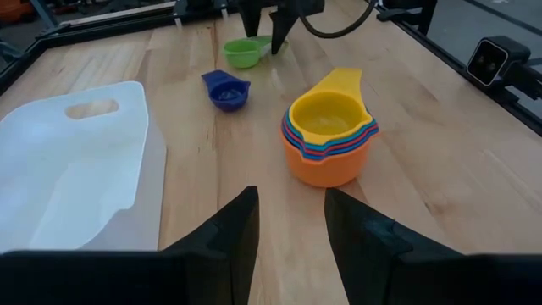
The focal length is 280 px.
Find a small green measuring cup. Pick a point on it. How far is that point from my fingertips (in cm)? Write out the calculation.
Where the fingertips would meet: at (298, 203), depth ~ 11.0 cm
Small green measuring cup: at (243, 53), depth ~ 41.8 cm
Ahead = object depth - fingertip depth = 41.8 - 11.0 = 30.8 cm
Right of the fingertips ~ -5.5 cm
Down from the fingertips ~ -17.4 cm
Total distance = sqrt(ahead**2 + right**2 + down**2) = sqrt(30.8**2 + (-5.5)**2 + (-17.4)**2) = 35.8 cm
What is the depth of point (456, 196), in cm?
24.2
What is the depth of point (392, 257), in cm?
6.0
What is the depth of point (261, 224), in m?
0.24
